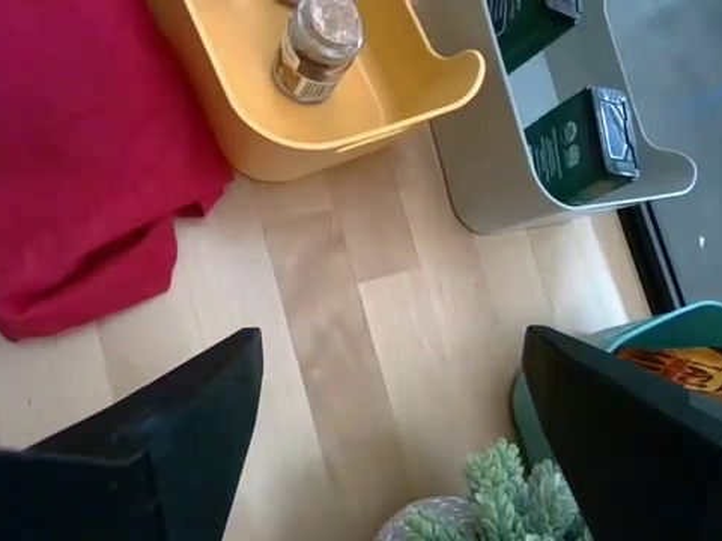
greater camera distance (the fuzzy plant at [510, 504], the surface at [564, 426]) = The fuzzy plant at [510, 504].
the small pot at [424, 516] depth from viewpoint = 21 cm.
spatial distance the surface at [128, 451] to the small pot at [424, 516] = 19 cm.
lens-to-surface at [709, 87] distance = 212 cm.
